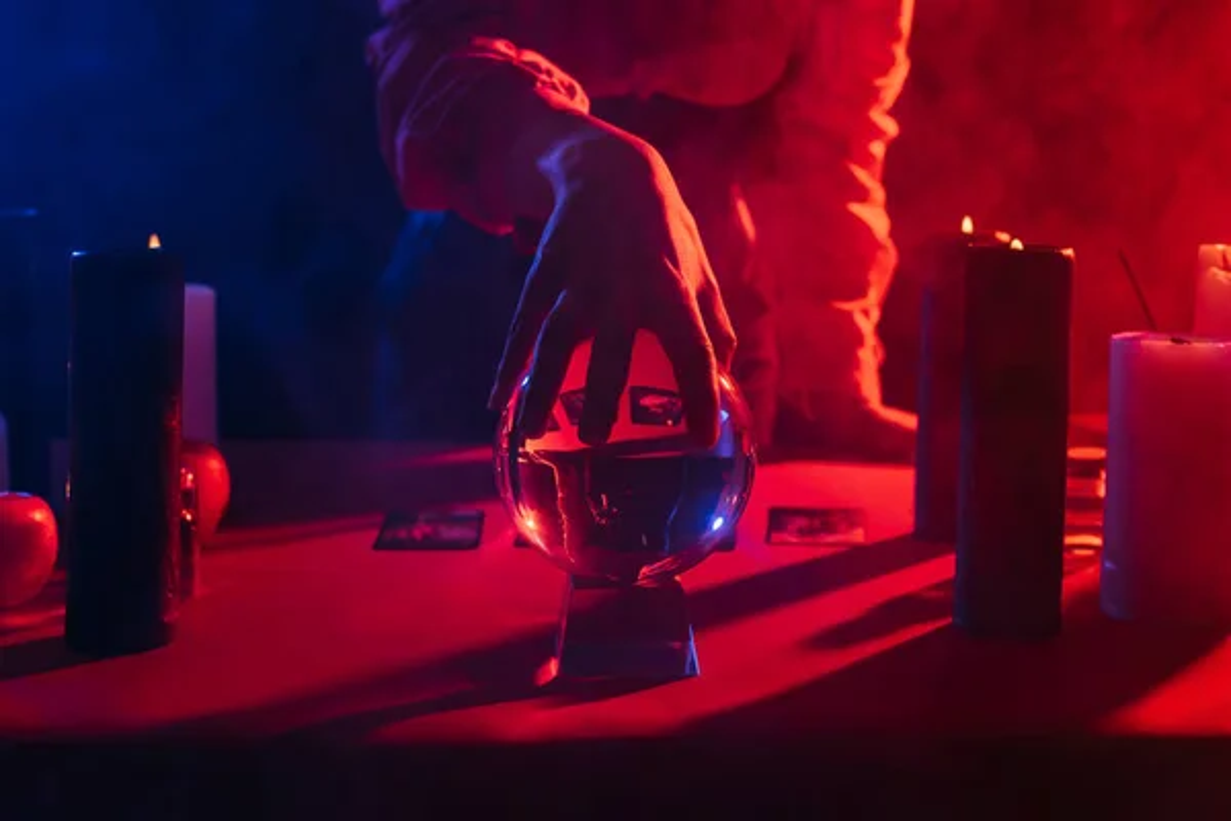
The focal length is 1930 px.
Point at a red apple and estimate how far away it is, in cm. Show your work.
Pixel: (208, 485)
Endpoints: (202, 442), (212, 538)
Apparent size = √((212 − 202)² + (538 − 442)²) = 97 px
Real size ≈ 5.9 cm
Depth = focal length × real size ÷ apparent size = 1930 × 5.9 ÷ 97 = 117.4 cm
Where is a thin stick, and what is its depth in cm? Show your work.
Pixel: (1137, 290)
Endpoints: (1121, 249), (1156, 329)
Apparent size = √((1156 − 1121)² + (329 − 249)²) = 87 px
Real size ≈ 5.2 cm
Depth = focal length × real size ÷ apparent size = 1930 × 5.2 ÷ 87 = 115.4 cm
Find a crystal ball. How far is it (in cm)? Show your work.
Pixel: (626, 477)
Endpoints: (501, 495), (753, 458)
Apparent size = √((753 − 501)² + (495 − 458)²) = 255 px
Real size ≈ 12.9 cm
Depth = focal length × real size ÷ apparent size = 1930 × 12.9 ÷ 255 = 97.6 cm
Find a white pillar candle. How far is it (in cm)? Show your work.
Pixel: (200, 366)
Endpoints: (200, 286), (202, 440)
Apparent size = √((202 − 200)² + (440 − 286)²) = 154 px
Real size ≈ 10.8 cm
Depth = focal length × real size ÷ apparent size = 1930 × 10.8 ÷ 154 = 135.4 cm
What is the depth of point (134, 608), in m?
0.976
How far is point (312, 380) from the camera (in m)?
1.749
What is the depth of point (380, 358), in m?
1.717
